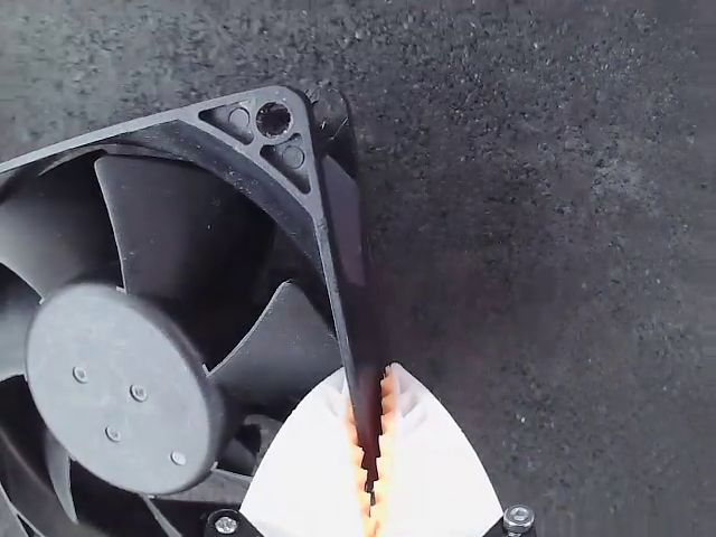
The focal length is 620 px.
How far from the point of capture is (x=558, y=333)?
14.8cm

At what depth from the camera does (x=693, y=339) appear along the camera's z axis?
0.472ft

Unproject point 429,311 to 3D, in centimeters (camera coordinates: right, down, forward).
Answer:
(1.5, 0.7, 14.9)

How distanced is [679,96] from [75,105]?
0.155 m

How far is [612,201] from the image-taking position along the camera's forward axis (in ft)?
0.446

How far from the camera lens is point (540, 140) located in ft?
0.438

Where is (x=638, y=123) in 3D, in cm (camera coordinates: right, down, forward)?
(6.5, -3.8, 12.9)

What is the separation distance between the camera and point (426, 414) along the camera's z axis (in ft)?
0.428

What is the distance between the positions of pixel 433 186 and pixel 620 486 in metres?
0.104

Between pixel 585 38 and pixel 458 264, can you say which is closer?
pixel 585 38

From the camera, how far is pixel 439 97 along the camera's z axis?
133 millimetres

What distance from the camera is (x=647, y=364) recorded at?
0.484ft

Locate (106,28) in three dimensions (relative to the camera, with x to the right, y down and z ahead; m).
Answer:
(-0.067, -0.066, 0.134)

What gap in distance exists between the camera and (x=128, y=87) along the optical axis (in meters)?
0.139

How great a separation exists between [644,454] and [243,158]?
134mm

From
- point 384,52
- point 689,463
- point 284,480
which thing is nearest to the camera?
point 284,480

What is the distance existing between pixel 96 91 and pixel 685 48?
0.150 meters

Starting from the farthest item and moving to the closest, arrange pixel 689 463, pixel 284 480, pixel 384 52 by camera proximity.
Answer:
pixel 689 463 > pixel 384 52 > pixel 284 480

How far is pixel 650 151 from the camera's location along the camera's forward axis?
0.429ft

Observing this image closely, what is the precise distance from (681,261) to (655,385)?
0.035 meters

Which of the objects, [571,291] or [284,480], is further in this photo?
[571,291]

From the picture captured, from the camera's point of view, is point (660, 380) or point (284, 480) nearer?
point (284, 480)
